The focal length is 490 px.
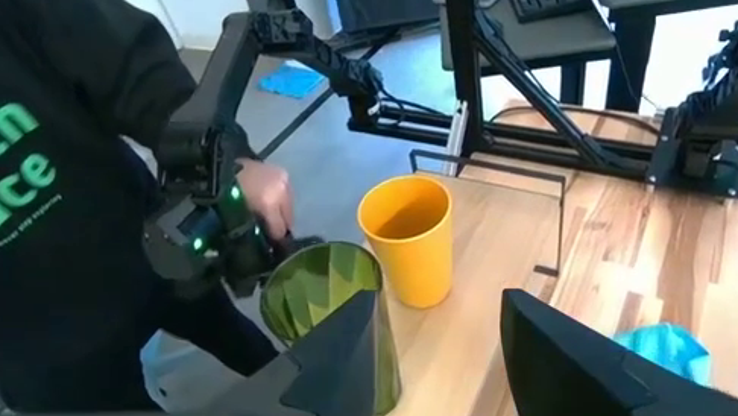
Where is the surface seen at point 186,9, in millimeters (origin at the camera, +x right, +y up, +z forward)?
(-1271, 1381, 3579)

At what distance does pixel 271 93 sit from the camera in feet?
10.71

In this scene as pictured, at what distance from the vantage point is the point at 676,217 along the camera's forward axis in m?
0.70

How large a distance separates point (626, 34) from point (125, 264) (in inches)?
40.21

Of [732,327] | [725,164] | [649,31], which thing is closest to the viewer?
[732,327]

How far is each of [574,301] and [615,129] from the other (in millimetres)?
395

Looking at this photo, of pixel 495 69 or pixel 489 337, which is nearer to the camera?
pixel 489 337

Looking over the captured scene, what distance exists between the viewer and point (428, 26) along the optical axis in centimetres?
342.5

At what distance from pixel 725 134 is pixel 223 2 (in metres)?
3.36

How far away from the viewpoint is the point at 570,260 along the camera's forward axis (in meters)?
0.69

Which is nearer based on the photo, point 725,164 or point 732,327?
point 732,327

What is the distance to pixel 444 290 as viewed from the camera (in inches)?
19.90

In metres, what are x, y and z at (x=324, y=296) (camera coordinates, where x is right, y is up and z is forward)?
(-0.034, -0.070, 0.390)

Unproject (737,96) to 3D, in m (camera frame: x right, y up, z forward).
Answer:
(0.395, 0.120, 0.509)

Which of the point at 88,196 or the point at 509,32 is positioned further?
the point at 509,32

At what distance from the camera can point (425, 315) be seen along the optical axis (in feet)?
1.66

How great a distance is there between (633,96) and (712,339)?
25.29 inches

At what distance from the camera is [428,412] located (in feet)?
1.41

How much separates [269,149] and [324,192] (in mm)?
529

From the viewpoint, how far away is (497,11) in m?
1.19

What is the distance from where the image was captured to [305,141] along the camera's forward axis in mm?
2748

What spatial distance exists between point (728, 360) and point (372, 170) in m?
1.97

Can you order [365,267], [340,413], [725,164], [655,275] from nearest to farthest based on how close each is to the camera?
[340,413] < [365,267] < [655,275] < [725,164]
